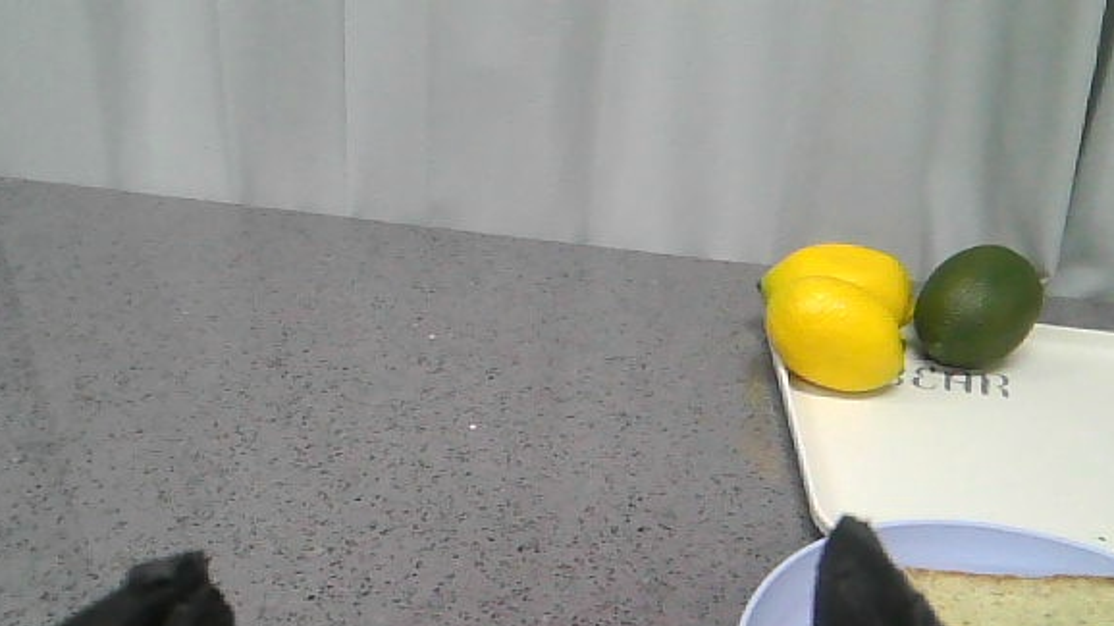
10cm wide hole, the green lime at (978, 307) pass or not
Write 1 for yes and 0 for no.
1

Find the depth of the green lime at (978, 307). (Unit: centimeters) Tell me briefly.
54.8cm or so.

